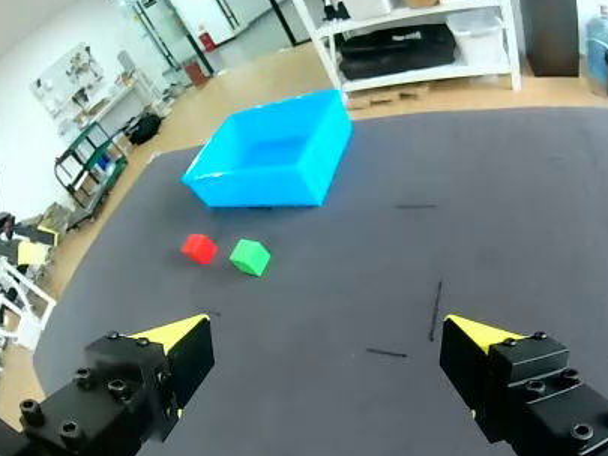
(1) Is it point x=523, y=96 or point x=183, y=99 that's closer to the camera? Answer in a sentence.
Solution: I'd say point x=523, y=96.
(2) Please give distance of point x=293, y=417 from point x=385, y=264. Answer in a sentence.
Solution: My estimate is 17.3 cm.
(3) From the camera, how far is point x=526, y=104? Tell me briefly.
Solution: Roughly 126.3 cm from the viewpoint.
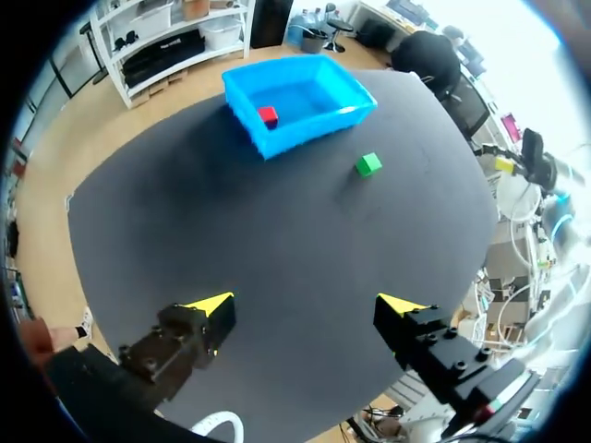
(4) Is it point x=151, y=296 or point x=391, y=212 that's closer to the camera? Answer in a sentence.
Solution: I'd say point x=151, y=296.
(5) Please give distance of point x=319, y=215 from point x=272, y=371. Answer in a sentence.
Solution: My estimate is 24.7 cm.
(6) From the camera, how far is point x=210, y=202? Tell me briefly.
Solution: Roughly 25.4 cm from the viewpoint.
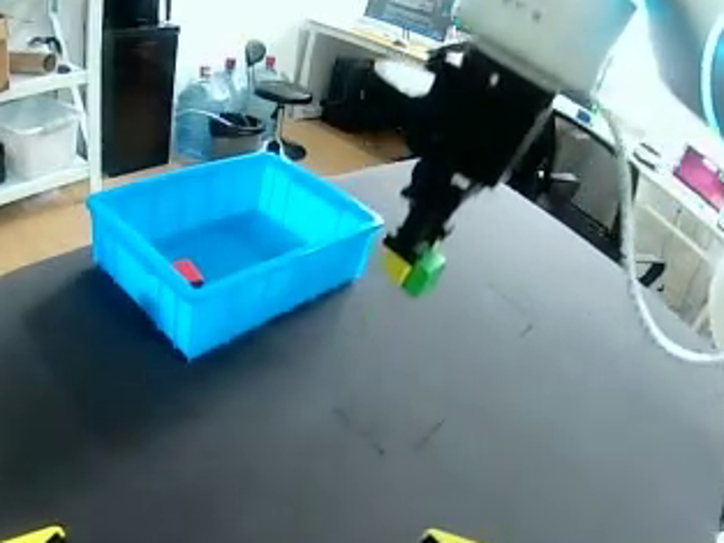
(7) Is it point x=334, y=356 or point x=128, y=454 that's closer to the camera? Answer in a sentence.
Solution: I'd say point x=128, y=454.
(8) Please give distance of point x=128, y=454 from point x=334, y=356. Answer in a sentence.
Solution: My estimate is 18.8 cm.
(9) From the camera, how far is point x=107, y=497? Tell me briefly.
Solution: Roughly 24.2 cm from the viewpoint.
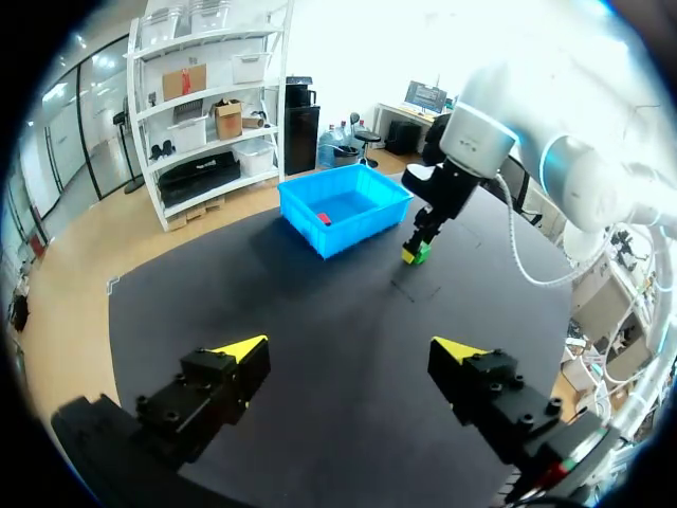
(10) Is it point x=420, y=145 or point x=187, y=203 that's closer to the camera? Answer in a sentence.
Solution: I'd say point x=187, y=203.
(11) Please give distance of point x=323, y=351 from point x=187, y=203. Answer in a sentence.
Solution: My estimate is 171.7 cm.
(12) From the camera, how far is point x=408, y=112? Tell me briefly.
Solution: Roughly 215.3 cm from the viewpoint.
